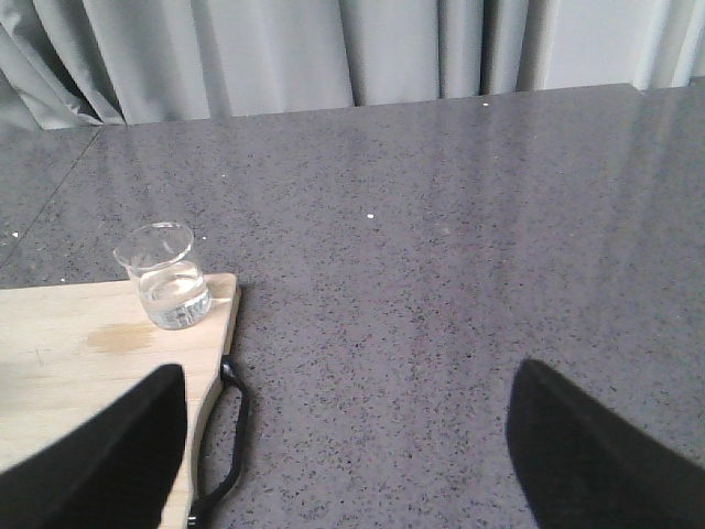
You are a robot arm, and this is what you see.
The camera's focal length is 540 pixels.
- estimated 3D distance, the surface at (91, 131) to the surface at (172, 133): 0.11m
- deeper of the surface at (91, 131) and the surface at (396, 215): The surface at (91, 131)
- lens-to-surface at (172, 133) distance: 0.66m
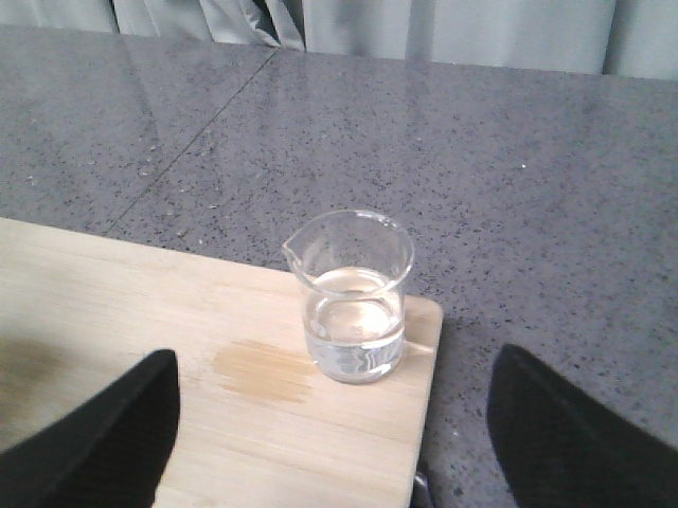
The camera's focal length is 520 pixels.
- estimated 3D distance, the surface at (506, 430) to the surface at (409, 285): 0.19m
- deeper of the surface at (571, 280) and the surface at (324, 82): The surface at (324, 82)
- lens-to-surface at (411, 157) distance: 0.39m
